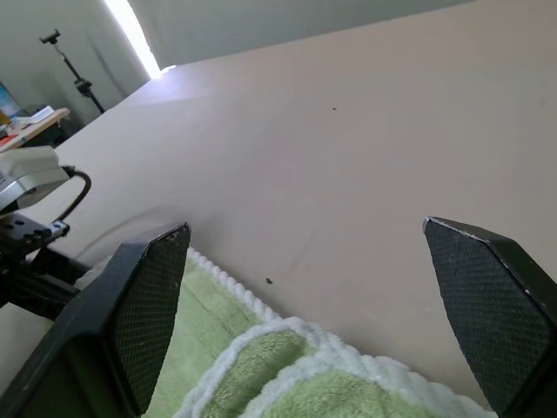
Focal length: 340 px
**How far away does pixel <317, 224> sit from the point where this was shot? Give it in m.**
Around 0.234 m.

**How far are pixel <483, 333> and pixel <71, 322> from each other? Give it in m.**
Around 0.080 m.

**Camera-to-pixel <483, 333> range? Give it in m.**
Around 0.073 m.

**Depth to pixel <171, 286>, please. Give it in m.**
Around 0.085 m.

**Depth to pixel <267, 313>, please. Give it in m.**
Around 0.181 m.

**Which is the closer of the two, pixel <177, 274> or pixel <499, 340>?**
Pixel <499, 340>.

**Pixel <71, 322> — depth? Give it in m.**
Around 0.057 m.

